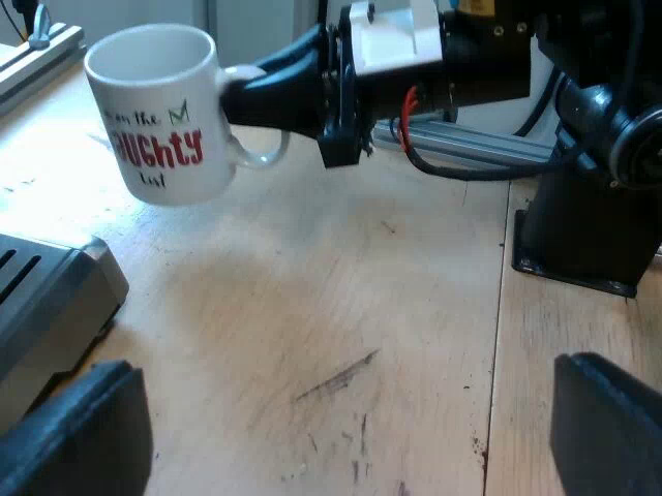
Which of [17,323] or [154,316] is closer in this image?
[17,323]

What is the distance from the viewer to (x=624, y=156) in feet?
1.20

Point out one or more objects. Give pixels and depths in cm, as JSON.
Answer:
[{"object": "wooden tabletop", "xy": [341, 310], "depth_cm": 43.6}, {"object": "espresso machine", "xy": [52, 300], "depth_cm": 34.2}]

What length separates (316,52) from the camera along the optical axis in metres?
0.38

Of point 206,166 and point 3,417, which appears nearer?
point 3,417

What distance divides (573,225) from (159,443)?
0.31 m

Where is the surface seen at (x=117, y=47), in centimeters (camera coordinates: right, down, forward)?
(-13.9, -13.6, 39.7)

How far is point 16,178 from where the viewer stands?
19.97 inches

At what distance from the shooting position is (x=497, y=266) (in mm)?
489

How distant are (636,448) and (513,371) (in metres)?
0.33

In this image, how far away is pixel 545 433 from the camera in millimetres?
379

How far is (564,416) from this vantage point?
0.374 feet

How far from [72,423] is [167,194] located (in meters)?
0.34

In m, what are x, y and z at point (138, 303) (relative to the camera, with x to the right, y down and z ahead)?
(-0.135, 0.027, 0.421)

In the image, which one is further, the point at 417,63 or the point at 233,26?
the point at 233,26

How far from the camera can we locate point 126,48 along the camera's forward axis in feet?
1.32

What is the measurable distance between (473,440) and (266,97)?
0.785 feet

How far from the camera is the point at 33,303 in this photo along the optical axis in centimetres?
33.5
